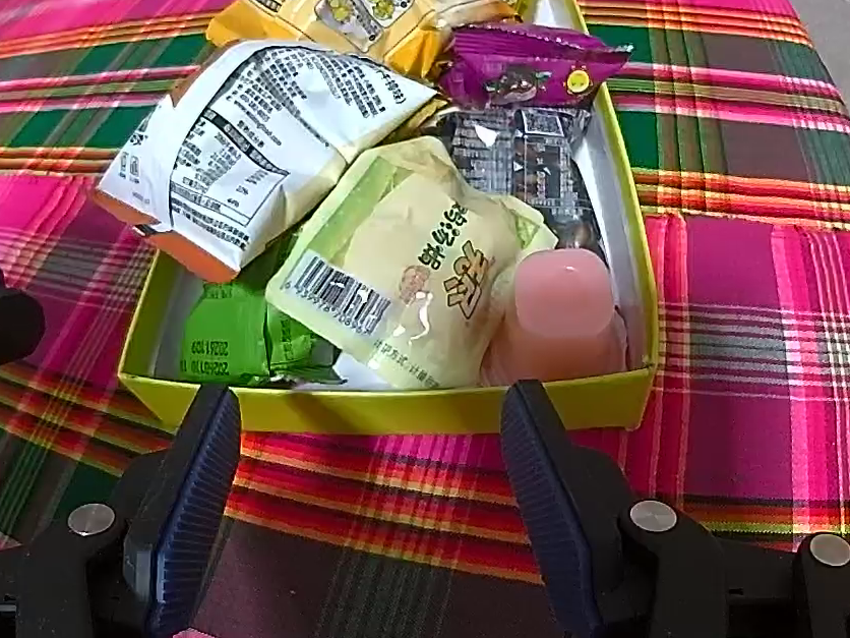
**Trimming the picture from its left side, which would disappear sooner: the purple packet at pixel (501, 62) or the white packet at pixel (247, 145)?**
The white packet.

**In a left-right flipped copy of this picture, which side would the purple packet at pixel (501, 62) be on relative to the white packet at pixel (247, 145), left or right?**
Left.

